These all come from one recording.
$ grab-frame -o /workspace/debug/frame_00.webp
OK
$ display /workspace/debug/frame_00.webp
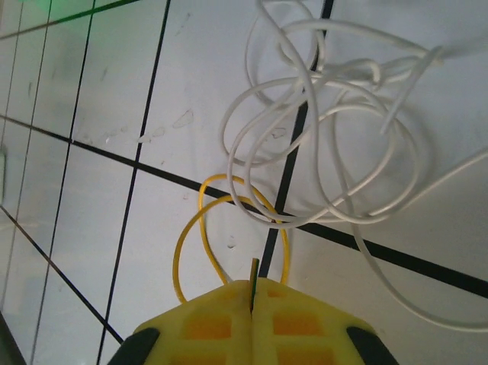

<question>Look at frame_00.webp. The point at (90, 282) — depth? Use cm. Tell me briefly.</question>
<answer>Looks like 19.8cm.</answer>
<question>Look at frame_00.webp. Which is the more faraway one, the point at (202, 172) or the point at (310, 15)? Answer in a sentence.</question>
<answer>I think the point at (202, 172).</answer>
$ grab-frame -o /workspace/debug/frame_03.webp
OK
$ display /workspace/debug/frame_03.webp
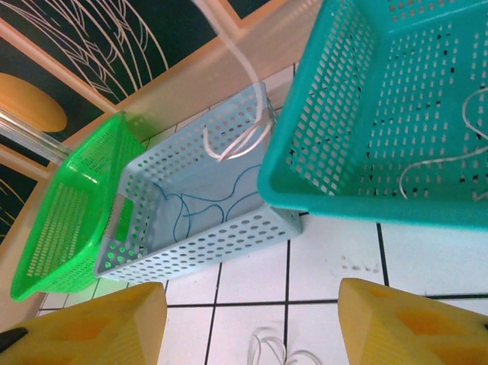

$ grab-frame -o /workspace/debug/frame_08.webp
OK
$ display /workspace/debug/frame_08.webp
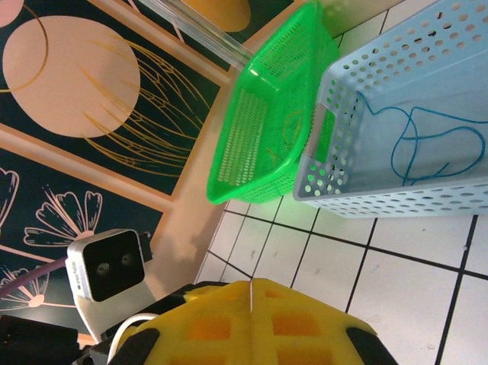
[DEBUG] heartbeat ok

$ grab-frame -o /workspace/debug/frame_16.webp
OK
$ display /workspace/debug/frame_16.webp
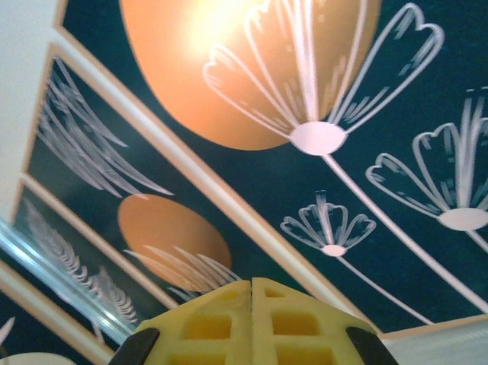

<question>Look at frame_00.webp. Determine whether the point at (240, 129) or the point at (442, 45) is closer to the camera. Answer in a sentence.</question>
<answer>That would be the point at (442, 45).</answer>
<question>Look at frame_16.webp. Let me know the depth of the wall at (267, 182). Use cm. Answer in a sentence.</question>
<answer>The camera is 37.8cm from the wall at (267, 182).</answer>
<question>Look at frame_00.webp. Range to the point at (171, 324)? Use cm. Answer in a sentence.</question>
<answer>It's roughly 6.6cm from the lens.</answer>
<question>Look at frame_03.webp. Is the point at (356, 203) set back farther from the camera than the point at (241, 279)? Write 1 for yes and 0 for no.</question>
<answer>0</answer>
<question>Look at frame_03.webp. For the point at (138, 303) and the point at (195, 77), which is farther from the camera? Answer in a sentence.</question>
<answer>The point at (195, 77) is deeper.</answer>
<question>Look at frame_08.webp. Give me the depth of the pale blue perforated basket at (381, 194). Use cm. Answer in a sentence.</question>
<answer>I'd say 26.9cm.</answer>
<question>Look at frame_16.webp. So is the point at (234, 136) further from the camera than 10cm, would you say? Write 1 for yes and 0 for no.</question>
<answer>1</answer>
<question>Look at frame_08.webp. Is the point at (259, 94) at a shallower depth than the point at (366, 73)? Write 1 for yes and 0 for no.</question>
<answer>0</answer>
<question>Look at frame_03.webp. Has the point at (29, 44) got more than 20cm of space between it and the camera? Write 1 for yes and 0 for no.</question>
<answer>1</answer>
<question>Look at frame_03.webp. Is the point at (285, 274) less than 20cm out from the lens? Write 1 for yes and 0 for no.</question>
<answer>0</answer>
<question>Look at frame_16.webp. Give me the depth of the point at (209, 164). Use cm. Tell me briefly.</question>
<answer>39.9cm, roughly.</answer>
